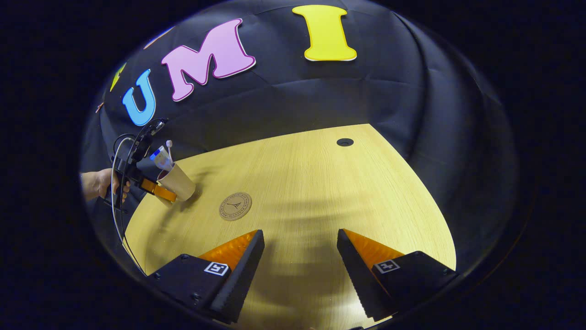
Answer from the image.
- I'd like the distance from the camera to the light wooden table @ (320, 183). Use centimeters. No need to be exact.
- I'd estimate 34 cm.
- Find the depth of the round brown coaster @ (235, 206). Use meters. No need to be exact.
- Depth: 0.34 m.
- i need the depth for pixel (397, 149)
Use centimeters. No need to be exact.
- About 51 cm from the camera.
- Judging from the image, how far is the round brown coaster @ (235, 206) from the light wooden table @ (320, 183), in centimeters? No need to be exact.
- Approximately 22 cm.
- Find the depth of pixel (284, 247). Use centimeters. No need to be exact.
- 23 cm, roughly.
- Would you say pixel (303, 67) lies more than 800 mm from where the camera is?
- no
